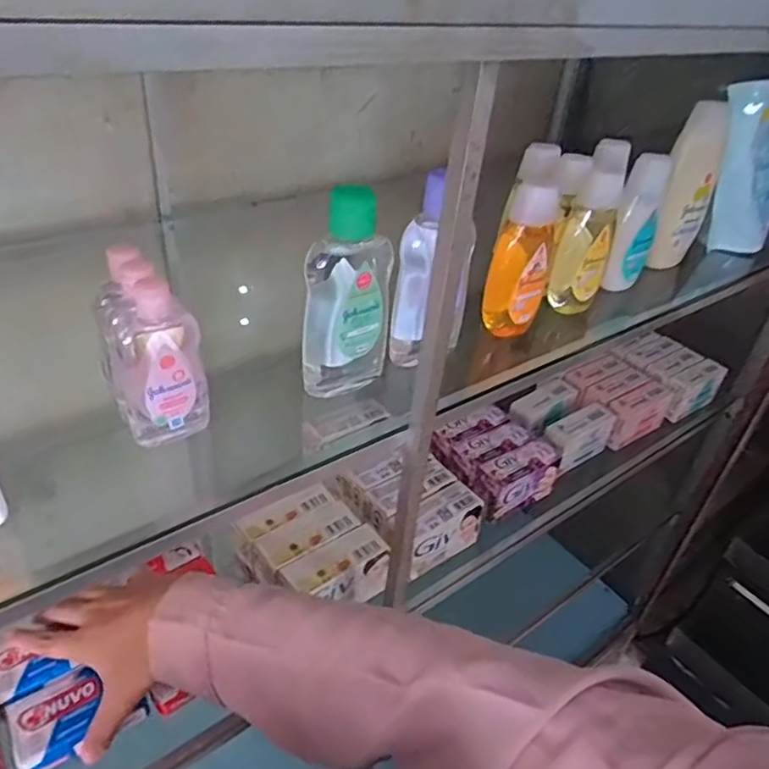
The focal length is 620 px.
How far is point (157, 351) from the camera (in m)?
0.326
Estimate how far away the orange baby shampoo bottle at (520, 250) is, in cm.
47.8
